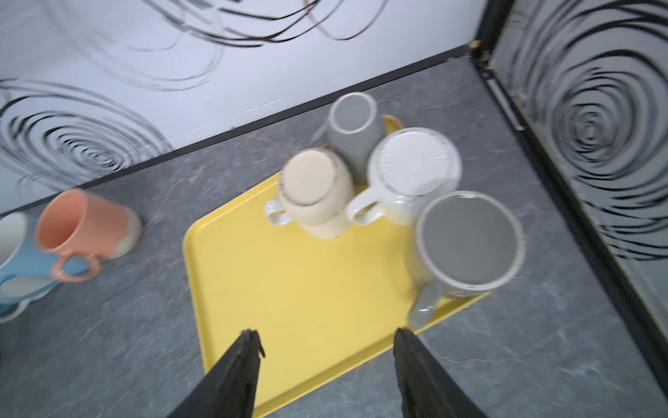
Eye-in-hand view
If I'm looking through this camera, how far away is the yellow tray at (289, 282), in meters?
0.32 m
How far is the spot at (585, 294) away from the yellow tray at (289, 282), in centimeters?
33 cm
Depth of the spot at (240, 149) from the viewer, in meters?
0.43 m
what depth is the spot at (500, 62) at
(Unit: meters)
0.40 m
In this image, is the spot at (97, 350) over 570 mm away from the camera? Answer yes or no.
no
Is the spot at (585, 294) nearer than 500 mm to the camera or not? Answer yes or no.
yes
